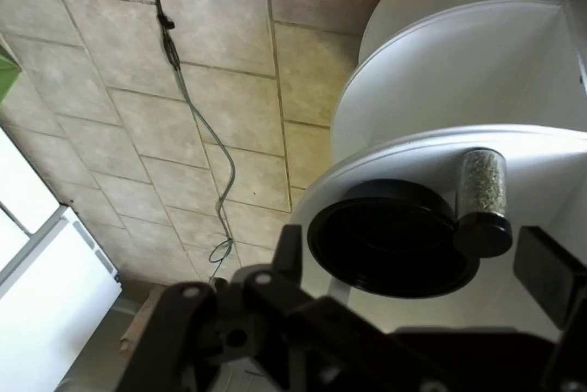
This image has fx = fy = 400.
approx. length of the spice bottle at x=482, y=187:
3.8 inches
distance from camera to the black bowl at x=391, y=245:
19.4 inches
distance from the spice bottle at x=482, y=187 to the black bowl at x=391, y=245:
7.4 inches
estimated depth of the spice bottle at x=482, y=187:
12.8 inches
